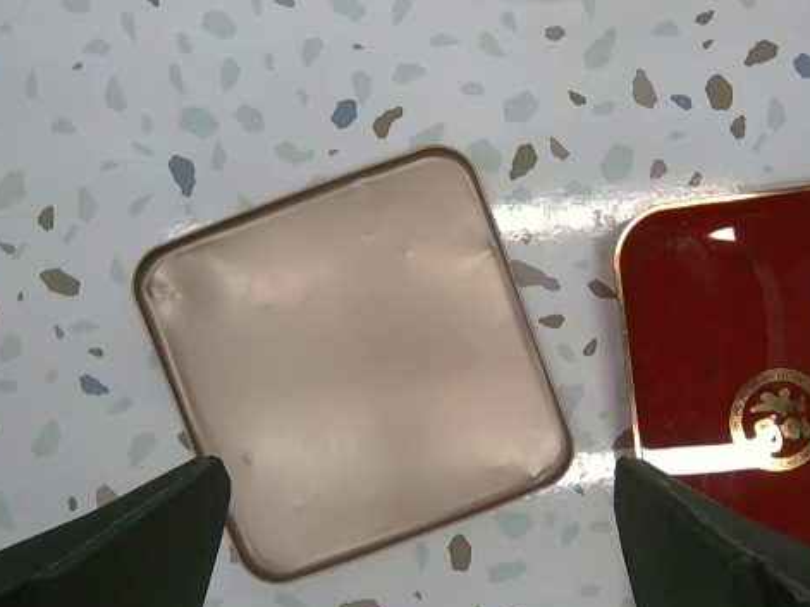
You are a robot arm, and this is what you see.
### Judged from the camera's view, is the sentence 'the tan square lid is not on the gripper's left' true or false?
False.

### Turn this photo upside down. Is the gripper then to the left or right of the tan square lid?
Left.

